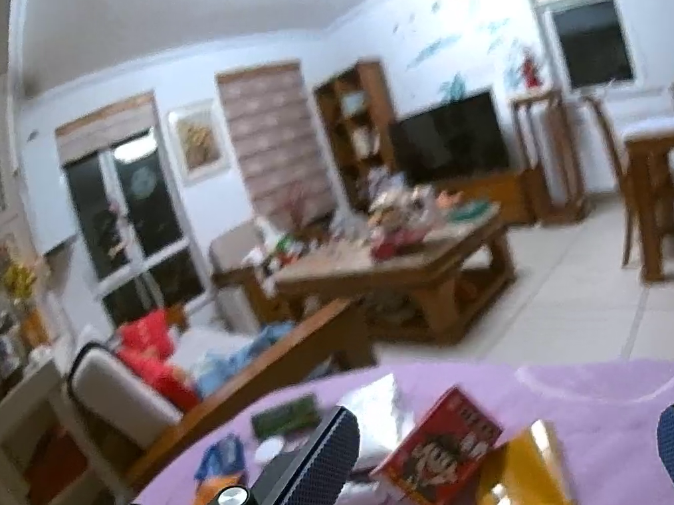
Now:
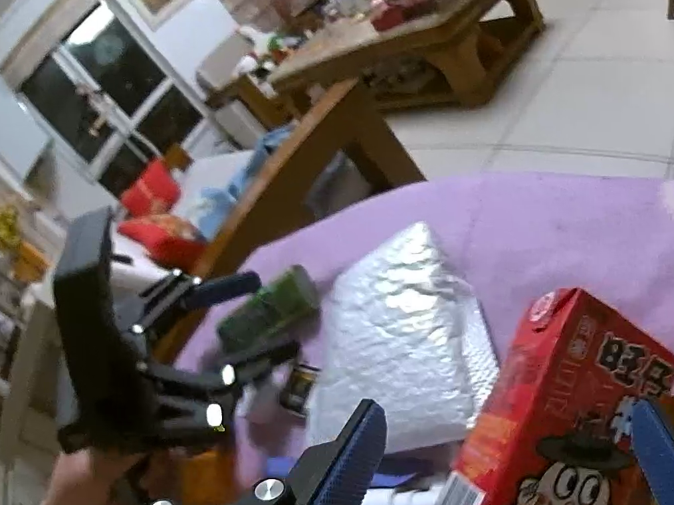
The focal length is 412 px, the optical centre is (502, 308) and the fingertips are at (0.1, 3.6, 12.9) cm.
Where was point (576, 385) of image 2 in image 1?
[445, 422]
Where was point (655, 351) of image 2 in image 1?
[490, 418]
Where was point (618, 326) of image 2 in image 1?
[472, 404]
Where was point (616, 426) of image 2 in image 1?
[462, 444]
